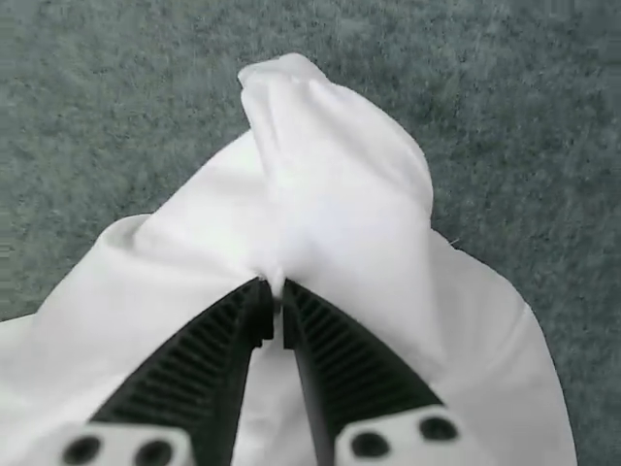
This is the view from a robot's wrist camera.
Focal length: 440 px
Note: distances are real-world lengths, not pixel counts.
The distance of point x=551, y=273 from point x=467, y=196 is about 5.3 cm.
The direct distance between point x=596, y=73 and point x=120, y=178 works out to 24.0 cm.
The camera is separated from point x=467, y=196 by 21.4 cm.
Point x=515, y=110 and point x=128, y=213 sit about 20.0 cm from each other.
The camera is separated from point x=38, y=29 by 23.6 cm.
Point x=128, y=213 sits 23.1 cm from the camera.
